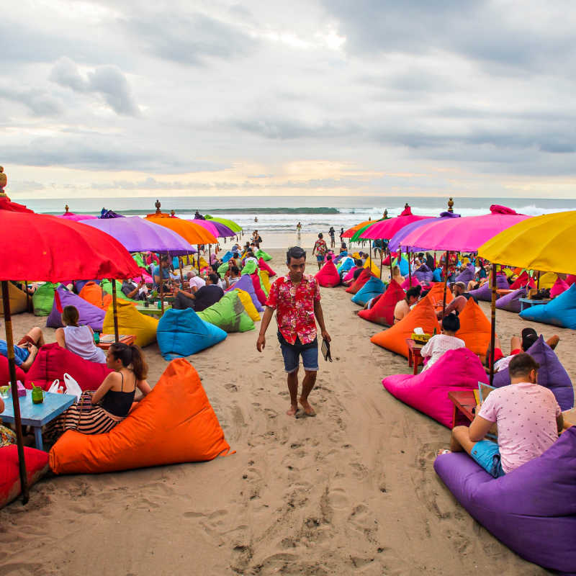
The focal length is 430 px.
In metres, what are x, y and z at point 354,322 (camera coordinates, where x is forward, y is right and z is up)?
(8.15, 1.26, -0.65)

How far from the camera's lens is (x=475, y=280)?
11.9 metres

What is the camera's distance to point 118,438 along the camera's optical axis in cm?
321

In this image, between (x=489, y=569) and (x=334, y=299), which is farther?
(x=334, y=299)

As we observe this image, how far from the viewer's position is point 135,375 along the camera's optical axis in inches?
139

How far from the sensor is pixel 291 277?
13.0 ft

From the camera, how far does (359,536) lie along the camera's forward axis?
262 cm

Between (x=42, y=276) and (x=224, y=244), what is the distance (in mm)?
24013

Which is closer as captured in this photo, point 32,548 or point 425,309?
point 32,548

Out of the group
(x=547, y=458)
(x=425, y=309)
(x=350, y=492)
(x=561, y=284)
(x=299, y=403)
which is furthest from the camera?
(x=561, y=284)

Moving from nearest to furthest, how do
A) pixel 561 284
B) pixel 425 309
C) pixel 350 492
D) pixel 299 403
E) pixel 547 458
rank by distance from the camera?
pixel 547 458
pixel 350 492
pixel 299 403
pixel 425 309
pixel 561 284

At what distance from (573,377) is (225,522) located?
15.5ft

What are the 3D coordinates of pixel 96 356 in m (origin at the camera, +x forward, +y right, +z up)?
(4.61, -2.05, -0.74)

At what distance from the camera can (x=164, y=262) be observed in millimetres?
10594

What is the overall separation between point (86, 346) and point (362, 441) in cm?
295

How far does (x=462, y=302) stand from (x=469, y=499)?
4237 millimetres

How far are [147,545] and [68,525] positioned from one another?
0.57 metres

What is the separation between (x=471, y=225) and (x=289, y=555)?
137 inches

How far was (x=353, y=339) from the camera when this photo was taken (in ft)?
22.9

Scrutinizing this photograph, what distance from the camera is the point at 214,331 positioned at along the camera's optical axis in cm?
650

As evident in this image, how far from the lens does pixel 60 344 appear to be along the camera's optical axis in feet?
14.4

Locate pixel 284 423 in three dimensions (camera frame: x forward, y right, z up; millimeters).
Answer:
(4078, -31, -1282)

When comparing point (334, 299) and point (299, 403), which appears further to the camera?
point (334, 299)
